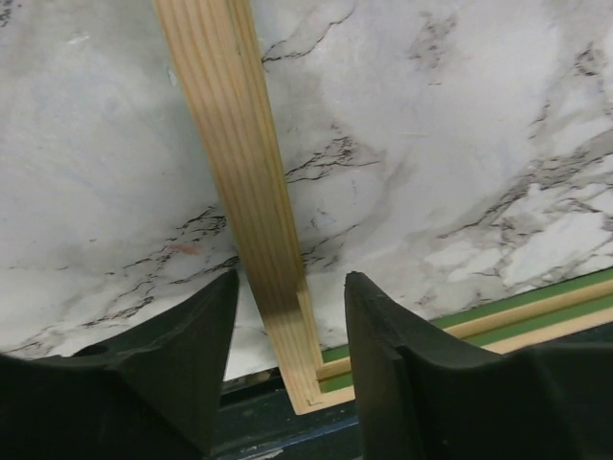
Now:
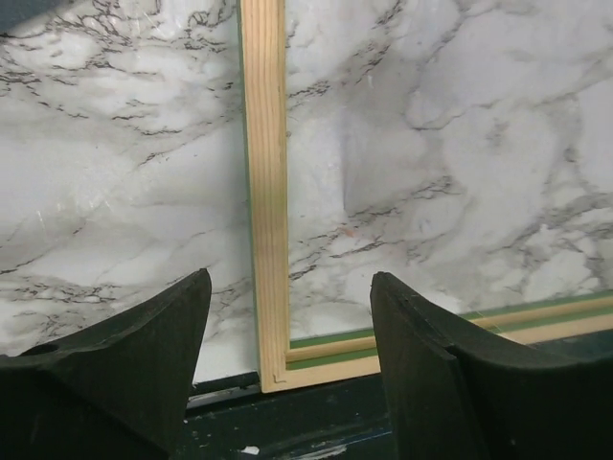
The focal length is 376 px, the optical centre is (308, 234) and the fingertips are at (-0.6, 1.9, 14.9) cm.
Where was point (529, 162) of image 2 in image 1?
[503, 89]
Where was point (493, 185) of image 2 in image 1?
[436, 138]
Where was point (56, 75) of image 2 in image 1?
out of view
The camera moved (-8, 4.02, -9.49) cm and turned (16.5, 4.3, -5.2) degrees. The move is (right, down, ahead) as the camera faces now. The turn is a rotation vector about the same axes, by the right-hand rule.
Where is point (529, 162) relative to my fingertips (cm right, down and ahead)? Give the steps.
Same point in image 1: (503, 89)
Lens distortion: small
With the camera's turn undone = (503, 89) rotated by (-16.5, -4.3, 5.2) degrees = (465, 222)
Disparity in x = 465 - 529 = -64 px
Pixels from centre = 465 - 308 = 157 px
Depth = (focal length · move right - pixels from centre · move ahead) / disparity = (376 · (-8) - 157 · (-9.49)) / (-64) = (-3008 - (-1489.93)) / (-64) = -1518.07 / (-64) = 23.7 cm
Right of the camera = (x - centre x) · depth / focal length = (529 - 308) · 23.7 / 376 = 13.9 cm
Down from the camera = (y - centre y) · depth / focal length = (162 - 234) · 23.7 / 376 = -4.5 cm
From the fingertips = (right, down, depth) - fingertips = (13.9, -4.5, 23.7) - (-0.6, 1.9, 14.9) = (14.5, -6.4, 8.8) cm
Would closing now pinch that exact spot? no
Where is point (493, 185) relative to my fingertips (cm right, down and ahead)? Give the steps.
Same point in image 1: (436, 138)
Lens distortion: small
With the camera's turn undone = (436, 138) rotated by (-16.5, -4.3, 5.2) degrees = (405, 259)
Disparity in x = 405 - 493 = -88 px
Pixels from centre = 405 - 308 = 97 px
Depth = (focal length · move right - pixels from centre · move ahead) / disparity = (376 · (-8) - 97 · (-9.49)) / (-88) = (-3008 - (-920.53)) / (-88) = -2087.47 / (-88) = 23.7 cm
Right of the camera = (x - centre x) · depth / focal length = (493 - 308) · 23.7 / 376 = 11.7 cm
Down from the camera = (y - centre y) · depth / focal length = (185 - 234) · 23.7 / 376 = -3.1 cm
From the fingertips = (right, down, depth) - fingertips = (11.7, -3.1, 23.7) - (-0.6, 1.9, 14.9) = (12.3, -5.0, 8.8) cm
Would closing now pinch that exact spot? no
